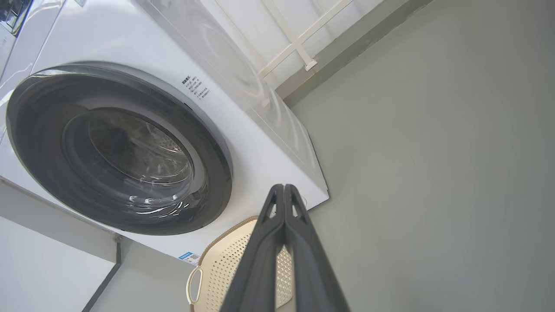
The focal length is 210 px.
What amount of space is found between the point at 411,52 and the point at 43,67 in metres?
1.02

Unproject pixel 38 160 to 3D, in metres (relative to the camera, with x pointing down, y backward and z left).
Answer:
(0.011, -0.439, 0.518)

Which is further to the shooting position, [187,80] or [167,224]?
[167,224]

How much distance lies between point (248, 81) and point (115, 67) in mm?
287

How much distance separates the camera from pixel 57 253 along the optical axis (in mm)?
1228

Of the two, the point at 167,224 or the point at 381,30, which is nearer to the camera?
the point at 167,224

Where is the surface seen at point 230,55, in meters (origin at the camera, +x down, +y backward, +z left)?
(-0.257, -0.544, 0.117)

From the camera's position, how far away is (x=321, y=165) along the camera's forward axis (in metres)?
0.71

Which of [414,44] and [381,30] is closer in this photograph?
[414,44]

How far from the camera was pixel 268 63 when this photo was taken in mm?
1072

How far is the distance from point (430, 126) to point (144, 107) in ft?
2.10

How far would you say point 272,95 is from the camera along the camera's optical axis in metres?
0.67

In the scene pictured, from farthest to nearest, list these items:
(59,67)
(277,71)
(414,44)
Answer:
(277,71) → (414,44) → (59,67)

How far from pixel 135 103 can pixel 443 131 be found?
655 mm

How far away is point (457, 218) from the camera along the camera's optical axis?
37.3 centimetres

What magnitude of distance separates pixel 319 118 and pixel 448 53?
0.47 meters

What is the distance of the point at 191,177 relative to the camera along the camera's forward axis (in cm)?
51.5

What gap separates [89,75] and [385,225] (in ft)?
2.00

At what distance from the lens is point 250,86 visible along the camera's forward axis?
54.4cm

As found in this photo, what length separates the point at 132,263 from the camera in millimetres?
1275

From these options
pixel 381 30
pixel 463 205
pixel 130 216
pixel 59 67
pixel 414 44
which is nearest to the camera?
pixel 59 67

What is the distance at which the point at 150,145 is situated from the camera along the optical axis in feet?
1.65

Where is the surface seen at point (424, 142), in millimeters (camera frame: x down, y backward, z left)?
(-32, -513, -364)
